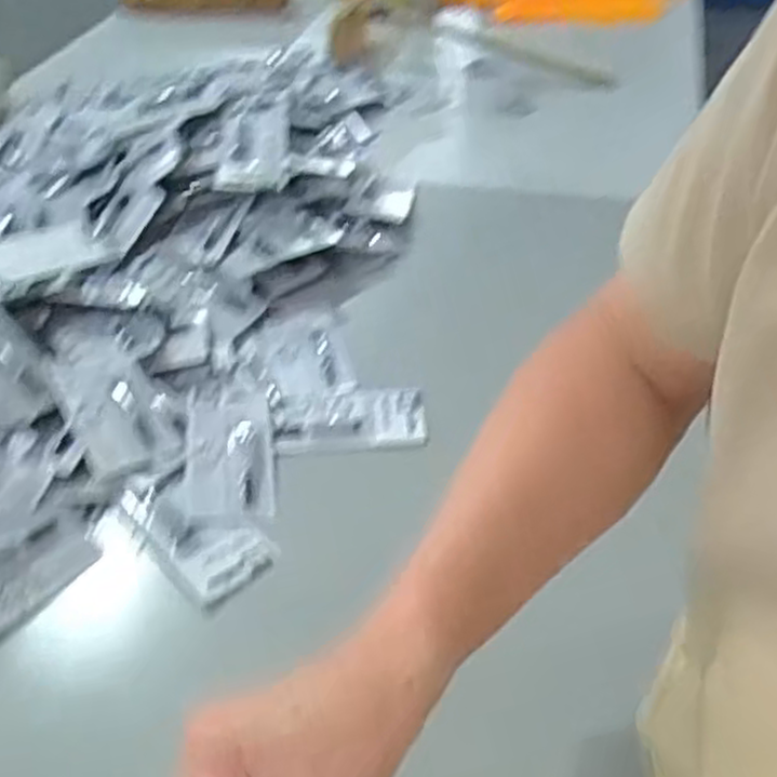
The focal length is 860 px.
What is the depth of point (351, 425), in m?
0.830
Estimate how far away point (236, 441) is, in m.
0.792
